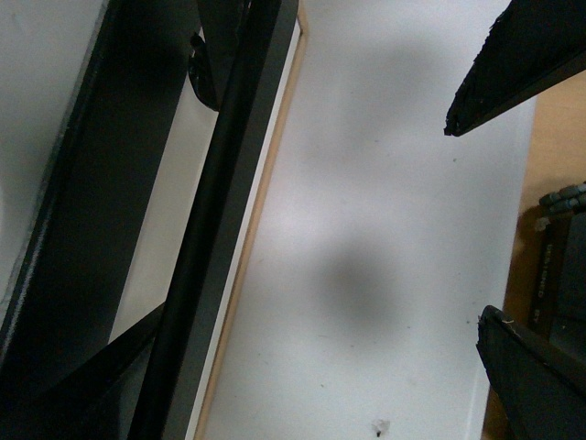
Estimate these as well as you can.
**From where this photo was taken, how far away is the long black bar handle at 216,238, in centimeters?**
The long black bar handle at 216,238 sits about 7.2 cm away.

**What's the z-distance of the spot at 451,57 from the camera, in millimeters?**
234 mm.

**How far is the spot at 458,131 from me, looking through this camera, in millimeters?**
That's 117 mm.

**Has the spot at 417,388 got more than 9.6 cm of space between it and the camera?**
yes

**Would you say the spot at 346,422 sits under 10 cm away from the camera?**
no

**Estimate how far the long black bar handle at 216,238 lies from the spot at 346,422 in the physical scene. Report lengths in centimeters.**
It's about 18.9 cm.

